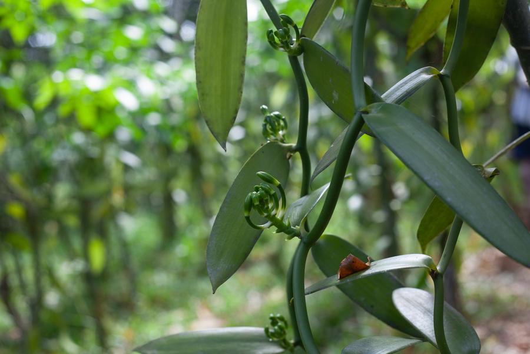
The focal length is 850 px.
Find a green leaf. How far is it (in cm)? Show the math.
Location: (233, 218)
Endpoints: (212, 288), (274, 141)
Apparent size = √((274 - 212)² + (288 - 141)²) = 160 px
Real size ≈ 14.3 cm
Distance from the camera = focal length × real size / apparent size = 850 × 14.3 / 160 = 76.0 cm
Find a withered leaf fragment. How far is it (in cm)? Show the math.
Location: (351, 266)
Endpoints: (338, 271), (370, 259)
Apparent size = √((370 - 338)² + (271 - 259)²) = 34 px
Real size ≈ 2.8 cm
Distance from the camera = focal length × real size / apparent size = 850 × 2.8 / 34 = 70.0 cm
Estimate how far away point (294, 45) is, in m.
0.78
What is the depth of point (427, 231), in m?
0.87
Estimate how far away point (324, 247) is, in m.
0.83
